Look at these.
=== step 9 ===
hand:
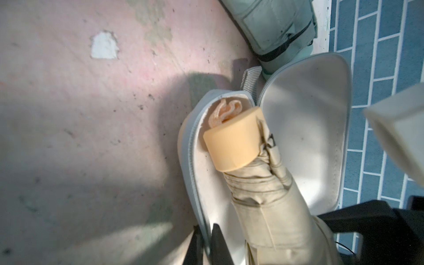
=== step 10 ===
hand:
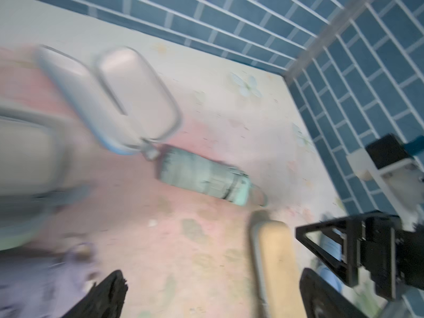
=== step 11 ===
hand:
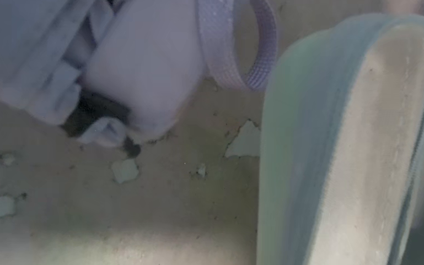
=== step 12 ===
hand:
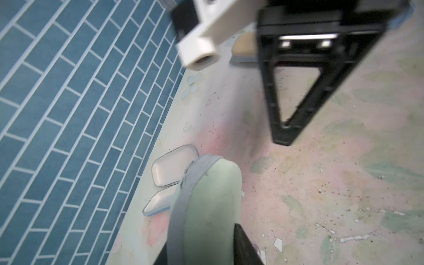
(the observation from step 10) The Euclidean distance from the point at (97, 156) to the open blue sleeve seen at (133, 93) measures 133mm.
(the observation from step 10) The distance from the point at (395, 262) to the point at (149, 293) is 267mm.
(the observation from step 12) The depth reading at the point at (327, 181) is 223mm.
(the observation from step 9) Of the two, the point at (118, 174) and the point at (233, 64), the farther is the point at (233, 64).
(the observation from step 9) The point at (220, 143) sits 80mm from the camera.
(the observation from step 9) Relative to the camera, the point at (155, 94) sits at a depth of 78mm.
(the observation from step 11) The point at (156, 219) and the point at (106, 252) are 16mm apart.
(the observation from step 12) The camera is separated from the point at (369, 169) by 202mm.
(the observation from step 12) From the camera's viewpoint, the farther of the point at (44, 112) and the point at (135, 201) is the point at (135, 201).
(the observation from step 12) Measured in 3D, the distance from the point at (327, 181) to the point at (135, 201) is 531mm.
